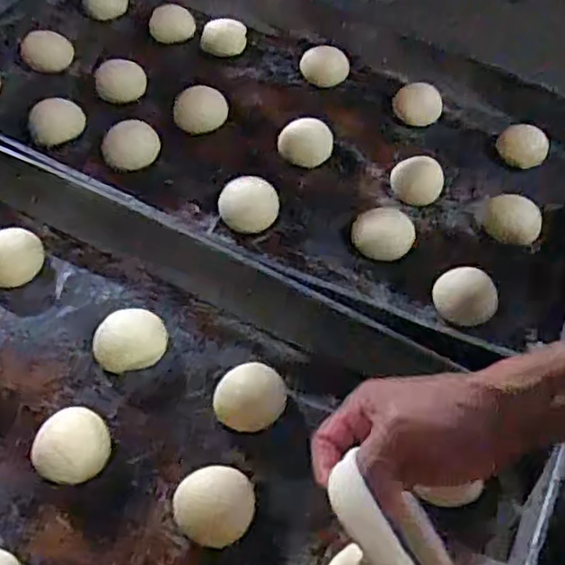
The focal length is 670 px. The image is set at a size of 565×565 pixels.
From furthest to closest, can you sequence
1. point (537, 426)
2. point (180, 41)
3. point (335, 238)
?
point (180, 41) → point (335, 238) → point (537, 426)

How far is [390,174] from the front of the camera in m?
0.720

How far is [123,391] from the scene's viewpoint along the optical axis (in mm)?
579

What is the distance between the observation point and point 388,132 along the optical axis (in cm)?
76.9

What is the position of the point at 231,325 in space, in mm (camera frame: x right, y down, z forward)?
(-47, 39, 629)

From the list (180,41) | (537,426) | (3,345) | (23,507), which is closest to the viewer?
(537,426)

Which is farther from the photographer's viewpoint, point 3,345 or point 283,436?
point 3,345

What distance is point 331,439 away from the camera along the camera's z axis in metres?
0.417

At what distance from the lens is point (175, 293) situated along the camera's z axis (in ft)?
2.091

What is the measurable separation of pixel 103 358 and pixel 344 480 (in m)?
0.279

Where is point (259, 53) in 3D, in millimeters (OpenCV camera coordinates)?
(-30, -294, 840)

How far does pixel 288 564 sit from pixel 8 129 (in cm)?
61.1

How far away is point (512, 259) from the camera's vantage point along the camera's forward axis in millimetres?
680

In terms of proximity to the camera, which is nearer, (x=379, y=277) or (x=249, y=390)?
(x=249, y=390)

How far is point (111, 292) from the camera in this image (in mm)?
634

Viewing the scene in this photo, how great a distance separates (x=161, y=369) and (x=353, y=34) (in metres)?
0.495

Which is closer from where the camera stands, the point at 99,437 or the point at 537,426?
the point at 537,426

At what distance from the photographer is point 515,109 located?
775mm

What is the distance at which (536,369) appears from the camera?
0.385 meters

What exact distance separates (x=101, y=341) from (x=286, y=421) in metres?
0.173

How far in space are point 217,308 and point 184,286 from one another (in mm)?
39

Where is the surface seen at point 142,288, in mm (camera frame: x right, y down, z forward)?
(-130, 5, 636)

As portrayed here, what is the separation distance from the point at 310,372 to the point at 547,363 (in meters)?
0.252
